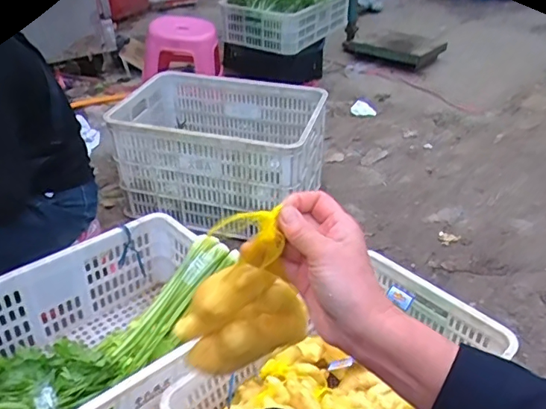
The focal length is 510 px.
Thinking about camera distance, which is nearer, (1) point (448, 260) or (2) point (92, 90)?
(1) point (448, 260)

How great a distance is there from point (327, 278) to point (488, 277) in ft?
3.897

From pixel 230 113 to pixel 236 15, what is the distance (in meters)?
0.656

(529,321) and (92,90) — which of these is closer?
(529,321)

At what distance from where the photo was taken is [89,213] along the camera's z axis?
1240 mm

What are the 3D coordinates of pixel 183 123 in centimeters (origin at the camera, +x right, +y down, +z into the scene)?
(-33.3, -30.0, 189.6)

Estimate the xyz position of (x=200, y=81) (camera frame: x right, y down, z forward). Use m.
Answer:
(-0.257, -0.433, 1.806)

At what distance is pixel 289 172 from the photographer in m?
1.407

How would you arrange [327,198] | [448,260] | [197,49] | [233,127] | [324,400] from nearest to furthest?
[327,198] → [324,400] → [448,260] → [233,127] → [197,49]

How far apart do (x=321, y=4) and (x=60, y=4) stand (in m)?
1.223

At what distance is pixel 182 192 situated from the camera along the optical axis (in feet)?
5.148

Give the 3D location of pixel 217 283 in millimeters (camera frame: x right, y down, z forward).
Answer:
(-49, 69, 448)

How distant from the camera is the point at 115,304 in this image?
129.9 cm

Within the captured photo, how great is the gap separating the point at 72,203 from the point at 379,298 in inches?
39.15

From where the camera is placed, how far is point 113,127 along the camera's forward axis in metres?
1.499

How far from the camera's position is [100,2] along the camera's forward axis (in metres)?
2.366

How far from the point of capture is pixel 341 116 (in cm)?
227.1

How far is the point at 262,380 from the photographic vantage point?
1020 mm

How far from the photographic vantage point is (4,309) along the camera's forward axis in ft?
3.586

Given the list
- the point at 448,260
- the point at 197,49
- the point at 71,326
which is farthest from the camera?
the point at 197,49

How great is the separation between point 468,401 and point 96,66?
8.221ft

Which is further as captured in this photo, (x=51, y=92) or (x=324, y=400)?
(x=51, y=92)

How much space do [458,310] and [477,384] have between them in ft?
2.599
